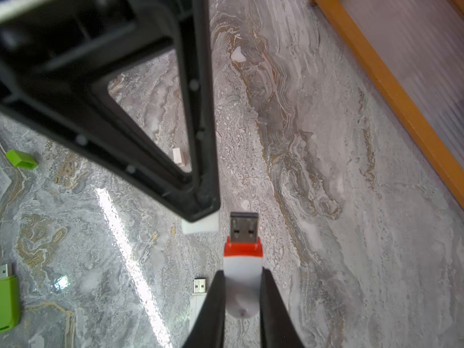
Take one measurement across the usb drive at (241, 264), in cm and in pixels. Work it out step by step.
True span ≈ 1.7 cm
Endpoints: (223, 264), (262, 265)
Apparent span = √((262 - 223)² + (265 - 264)²) = 39 px
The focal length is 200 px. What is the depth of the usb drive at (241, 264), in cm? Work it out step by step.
Distance = focal length · true span / apparent span = 200 · 1.7 / 39 = 8.7 cm
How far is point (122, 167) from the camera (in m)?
0.064
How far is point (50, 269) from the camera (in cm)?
19.6
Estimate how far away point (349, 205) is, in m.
0.229
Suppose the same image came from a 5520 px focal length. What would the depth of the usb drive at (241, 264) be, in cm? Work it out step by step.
Distance = focal length · true span / apparent span = 5520 · 1.7 / 39 = 240.6 cm
